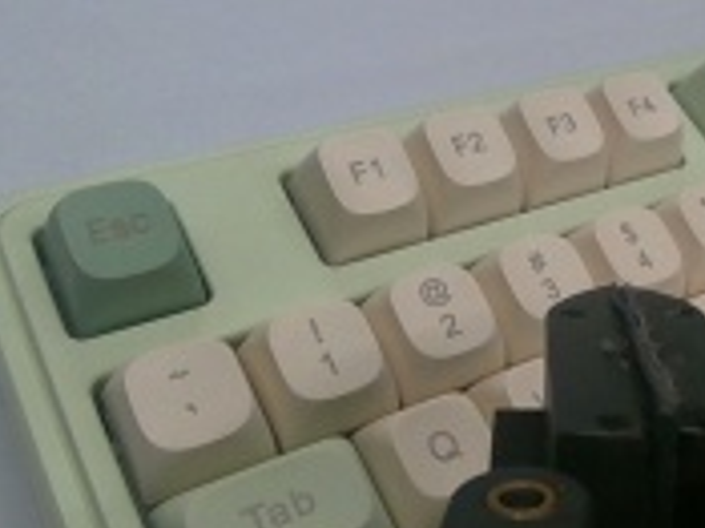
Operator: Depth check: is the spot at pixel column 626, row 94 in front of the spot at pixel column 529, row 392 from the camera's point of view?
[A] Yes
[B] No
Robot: B
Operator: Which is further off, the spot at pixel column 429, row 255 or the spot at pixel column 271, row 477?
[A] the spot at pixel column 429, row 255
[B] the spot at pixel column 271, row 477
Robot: A
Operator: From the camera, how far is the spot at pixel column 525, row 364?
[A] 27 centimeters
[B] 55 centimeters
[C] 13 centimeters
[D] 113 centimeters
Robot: C
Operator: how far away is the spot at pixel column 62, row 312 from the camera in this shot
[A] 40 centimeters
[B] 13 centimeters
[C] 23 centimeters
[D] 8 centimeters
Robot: B
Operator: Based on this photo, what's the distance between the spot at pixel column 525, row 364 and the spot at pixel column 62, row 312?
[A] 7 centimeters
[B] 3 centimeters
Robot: A
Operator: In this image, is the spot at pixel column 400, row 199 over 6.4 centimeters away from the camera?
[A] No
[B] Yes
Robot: B
